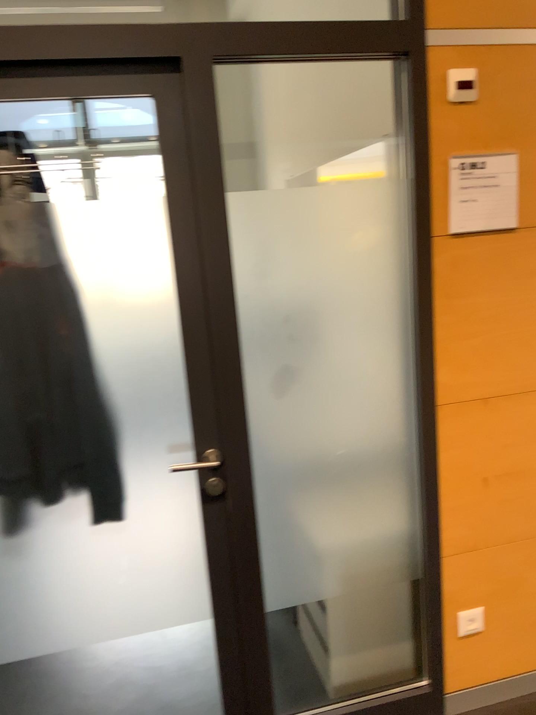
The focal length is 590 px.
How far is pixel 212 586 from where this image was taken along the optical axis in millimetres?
1722

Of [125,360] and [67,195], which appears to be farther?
[125,360]

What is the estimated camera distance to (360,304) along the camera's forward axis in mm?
1700

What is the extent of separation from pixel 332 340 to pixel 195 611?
2.95ft

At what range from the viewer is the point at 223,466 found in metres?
1.65

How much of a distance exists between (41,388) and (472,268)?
1260 mm

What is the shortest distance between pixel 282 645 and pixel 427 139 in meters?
1.92

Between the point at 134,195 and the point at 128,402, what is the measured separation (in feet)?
1.79

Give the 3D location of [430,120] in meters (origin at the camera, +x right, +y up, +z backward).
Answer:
(0.45, 0.63, -1.64)

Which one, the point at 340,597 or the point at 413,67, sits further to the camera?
the point at 340,597

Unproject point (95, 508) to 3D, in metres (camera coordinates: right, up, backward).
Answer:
(-0.48, -0.44, -1.65)

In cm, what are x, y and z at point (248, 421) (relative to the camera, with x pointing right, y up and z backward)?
(-5, -20, -167)

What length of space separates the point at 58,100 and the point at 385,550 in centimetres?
164

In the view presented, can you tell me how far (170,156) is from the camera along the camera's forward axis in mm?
1491

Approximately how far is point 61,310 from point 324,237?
0.73 meters

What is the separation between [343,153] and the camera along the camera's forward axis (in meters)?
3.34

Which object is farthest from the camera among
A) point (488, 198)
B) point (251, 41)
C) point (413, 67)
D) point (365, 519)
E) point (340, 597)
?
point (340, 597)

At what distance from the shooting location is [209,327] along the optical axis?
1.58 m

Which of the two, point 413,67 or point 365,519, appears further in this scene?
point 365,519

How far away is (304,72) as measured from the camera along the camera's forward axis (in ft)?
11.8

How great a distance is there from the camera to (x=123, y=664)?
2354mm

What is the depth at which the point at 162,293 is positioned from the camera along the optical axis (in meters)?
1.58

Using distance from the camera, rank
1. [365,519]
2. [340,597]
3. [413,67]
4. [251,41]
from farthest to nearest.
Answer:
[340,597] → [365,519] → [413,67] → [251,41]
